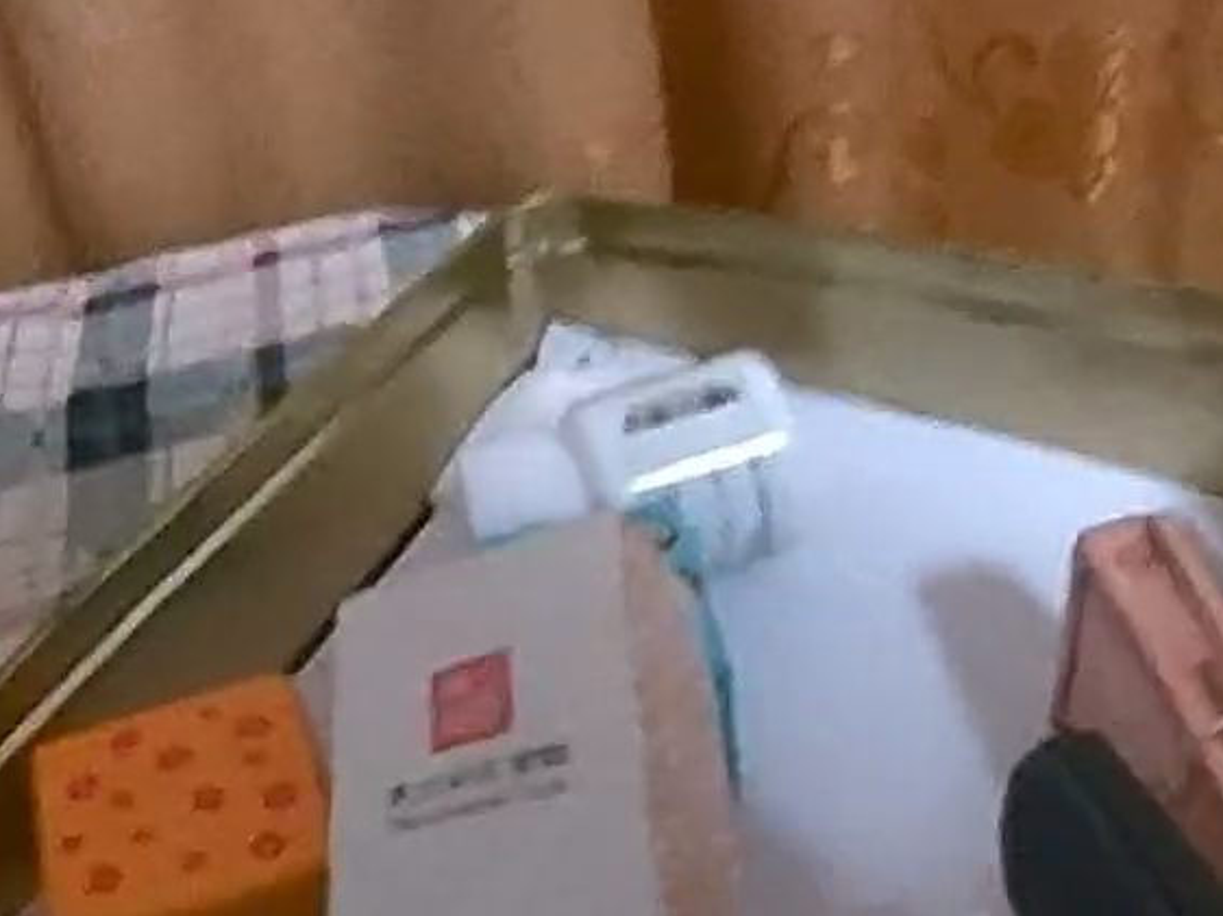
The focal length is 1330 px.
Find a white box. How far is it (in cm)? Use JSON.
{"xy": [510, 884], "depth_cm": 13.4}
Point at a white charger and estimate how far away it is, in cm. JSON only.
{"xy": [673, 416], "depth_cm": 21.5}
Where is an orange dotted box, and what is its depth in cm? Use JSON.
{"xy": [194, 851], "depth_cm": 15.5}
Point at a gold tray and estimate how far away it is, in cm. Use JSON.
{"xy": [923, 275], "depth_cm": 22.8}
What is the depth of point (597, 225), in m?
0.261
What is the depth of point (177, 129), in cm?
38.0
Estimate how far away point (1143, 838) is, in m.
0.083
